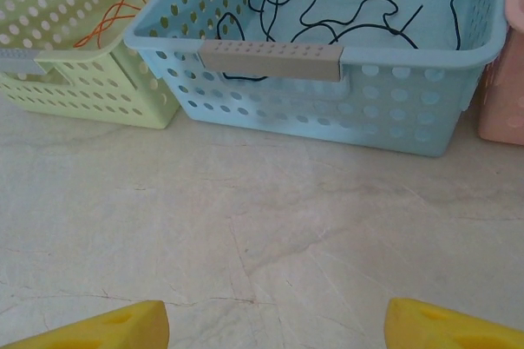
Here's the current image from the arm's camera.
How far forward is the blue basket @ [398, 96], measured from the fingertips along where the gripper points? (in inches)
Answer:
4.2 inches
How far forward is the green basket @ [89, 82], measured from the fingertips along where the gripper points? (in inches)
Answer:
7.4 inches
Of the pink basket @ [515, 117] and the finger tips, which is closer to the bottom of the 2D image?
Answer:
the finger tips
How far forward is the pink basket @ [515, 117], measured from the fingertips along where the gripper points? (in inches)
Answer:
4.4 inches
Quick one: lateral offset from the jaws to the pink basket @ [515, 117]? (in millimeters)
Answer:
right 130 millimeters
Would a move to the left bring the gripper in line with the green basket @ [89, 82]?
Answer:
yes
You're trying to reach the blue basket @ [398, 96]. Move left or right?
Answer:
right
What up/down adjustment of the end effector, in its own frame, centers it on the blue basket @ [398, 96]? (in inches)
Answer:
up 1.5 inches
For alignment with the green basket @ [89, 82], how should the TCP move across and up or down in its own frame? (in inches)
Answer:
left 5.3 inches, up 1.3 inches
